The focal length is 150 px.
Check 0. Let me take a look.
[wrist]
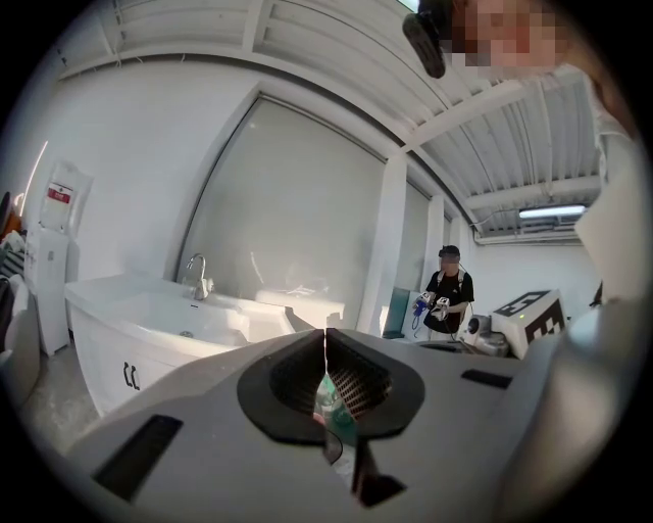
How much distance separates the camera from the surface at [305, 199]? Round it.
1.1 metres

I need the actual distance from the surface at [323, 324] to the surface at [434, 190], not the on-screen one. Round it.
2.3 metres

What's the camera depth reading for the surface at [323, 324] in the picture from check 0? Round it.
1.2 metres

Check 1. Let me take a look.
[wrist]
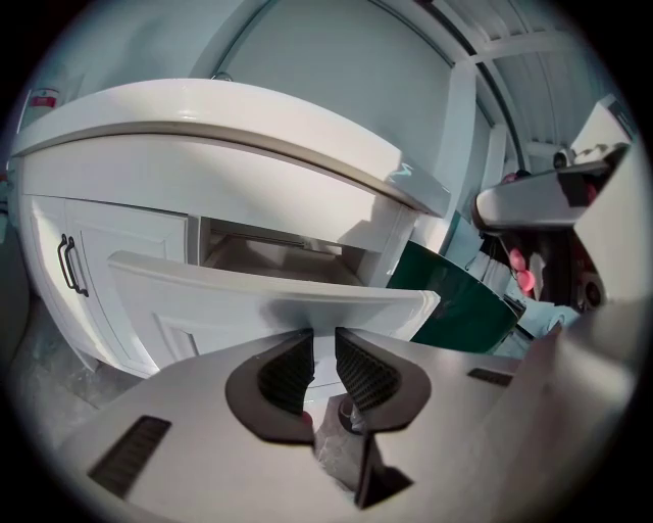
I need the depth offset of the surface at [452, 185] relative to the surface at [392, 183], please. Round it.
0.7 metres

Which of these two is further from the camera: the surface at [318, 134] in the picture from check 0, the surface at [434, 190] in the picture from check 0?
the surface at [434, 190] in the picture from check 0

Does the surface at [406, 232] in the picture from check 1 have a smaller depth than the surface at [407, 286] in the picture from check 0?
yes

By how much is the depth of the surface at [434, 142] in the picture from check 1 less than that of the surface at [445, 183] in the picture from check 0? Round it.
0.9 metres

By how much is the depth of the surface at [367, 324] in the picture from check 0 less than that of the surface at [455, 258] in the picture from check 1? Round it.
0.2 metres

